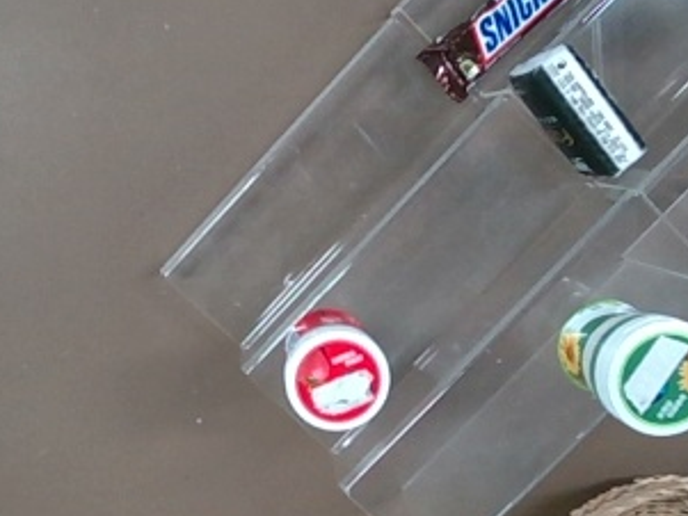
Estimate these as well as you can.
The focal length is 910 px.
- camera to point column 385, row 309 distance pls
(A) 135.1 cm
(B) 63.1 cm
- B
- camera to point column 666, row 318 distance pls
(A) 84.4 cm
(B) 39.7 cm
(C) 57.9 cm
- B
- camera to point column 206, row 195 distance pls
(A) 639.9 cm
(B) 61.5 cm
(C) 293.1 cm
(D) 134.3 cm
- B
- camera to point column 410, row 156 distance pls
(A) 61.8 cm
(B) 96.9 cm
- A
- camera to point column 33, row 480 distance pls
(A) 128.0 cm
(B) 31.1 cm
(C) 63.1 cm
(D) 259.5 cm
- C
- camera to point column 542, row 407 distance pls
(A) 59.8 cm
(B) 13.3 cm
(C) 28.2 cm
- A
